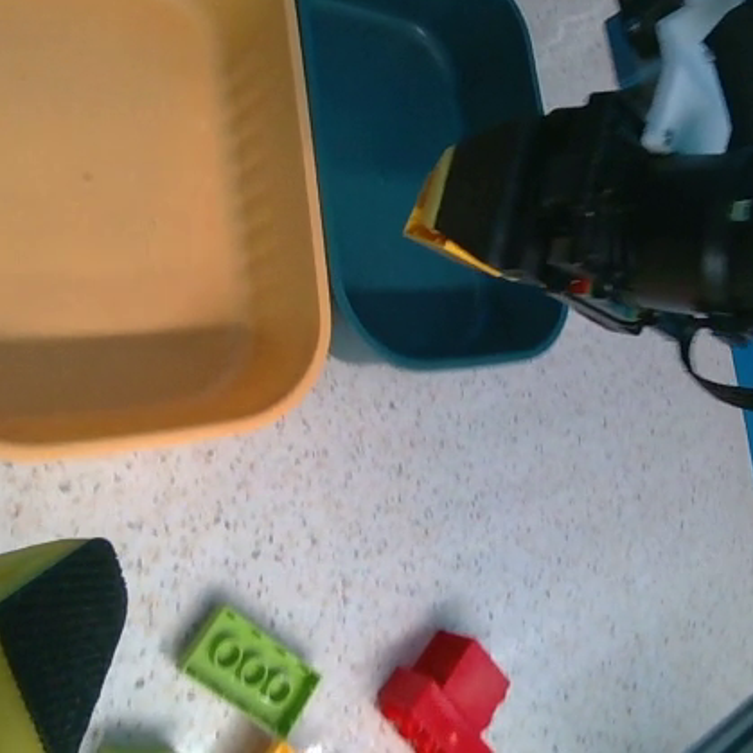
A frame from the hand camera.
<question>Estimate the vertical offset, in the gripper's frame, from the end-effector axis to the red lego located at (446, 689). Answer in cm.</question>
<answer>Down: 25.8 centimetres</answer>
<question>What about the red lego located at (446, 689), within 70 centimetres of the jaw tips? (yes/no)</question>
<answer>Yes</answer>
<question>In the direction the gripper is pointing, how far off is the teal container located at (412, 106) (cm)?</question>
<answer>Approximately 39.5 centimetres</answer>
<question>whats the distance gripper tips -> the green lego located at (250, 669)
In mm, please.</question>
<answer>Approximately 276 millimetres</answer>
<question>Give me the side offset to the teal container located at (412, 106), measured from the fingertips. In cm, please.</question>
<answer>Left: 3.0 centimetres</answer>
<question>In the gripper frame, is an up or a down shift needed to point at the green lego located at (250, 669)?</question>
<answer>Down</answer>
